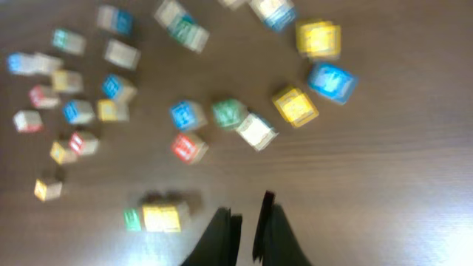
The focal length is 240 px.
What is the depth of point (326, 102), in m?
0.292
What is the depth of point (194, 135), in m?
0.345
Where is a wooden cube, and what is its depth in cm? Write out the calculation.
Location: (294, 106)
Edge pixels: (281, 115), (308, 98)
Size in pixels = √((308 − 281)² + (115 − 98)²) = 32 px
Actual size ≈ 3.6 cm
Depth = focal length × actual size ÷ size in pixels = 240 × 3.6 ÷ 32 = 27.0 cm
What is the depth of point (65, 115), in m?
0.449
